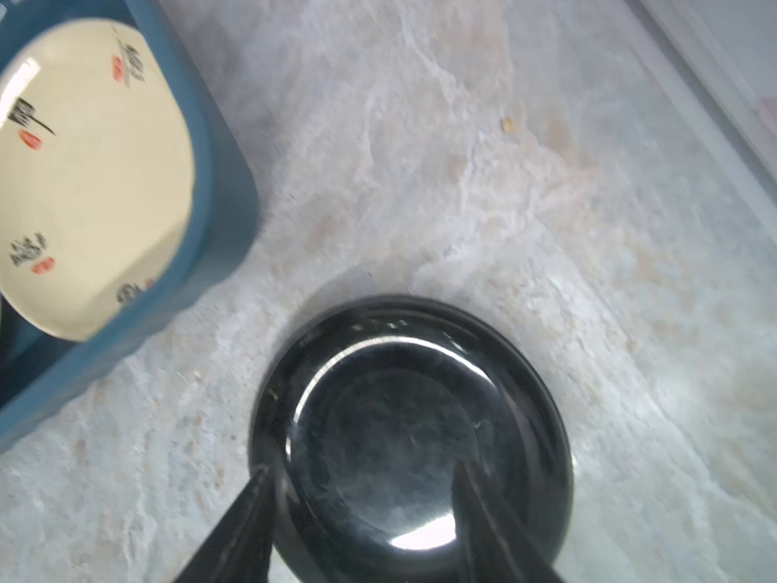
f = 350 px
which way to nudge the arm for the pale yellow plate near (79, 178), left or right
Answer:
Left.
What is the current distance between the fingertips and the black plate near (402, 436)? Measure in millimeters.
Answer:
90 mm.
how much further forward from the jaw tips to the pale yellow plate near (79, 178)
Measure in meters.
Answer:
0.144 m.
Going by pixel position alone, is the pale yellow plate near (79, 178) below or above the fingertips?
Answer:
Above.
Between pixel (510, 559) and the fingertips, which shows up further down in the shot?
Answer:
Pixel (510, 559).
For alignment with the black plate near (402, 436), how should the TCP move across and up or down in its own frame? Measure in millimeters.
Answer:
Right: 20 mm, down: 56 mm.
